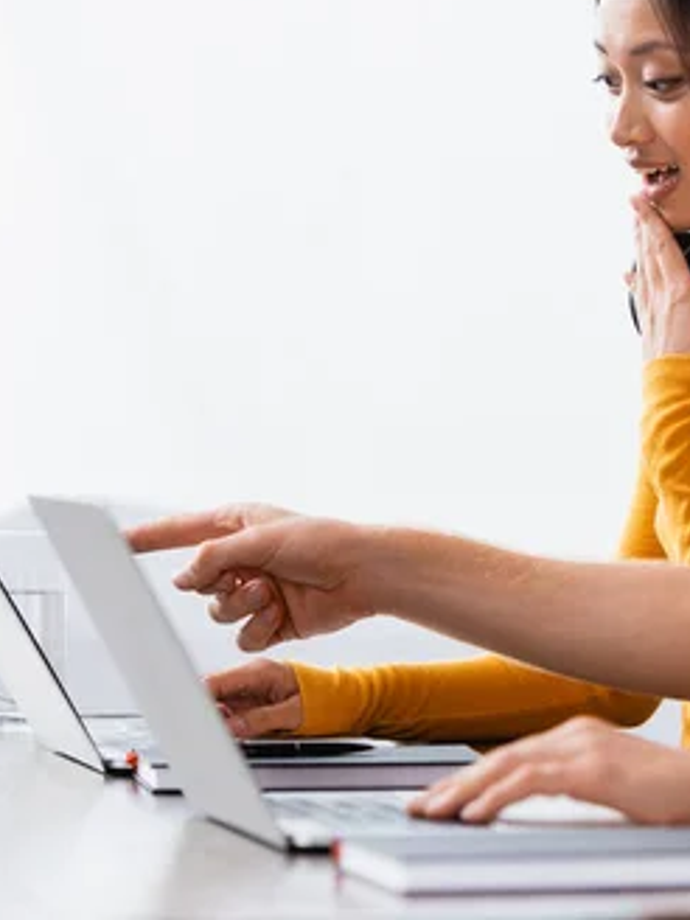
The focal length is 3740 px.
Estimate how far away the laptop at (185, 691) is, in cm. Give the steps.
Edge pixels: (30, 499), (386, 831)
Physical size ≈ 23.5 cm
Apparent size = sqrt((386 - 30)^2 + (831 - 499)^2) = 487 px
Depth = focal length * physical size / apparent size = 3740 * 23.5 / 487 = 180.5 cm
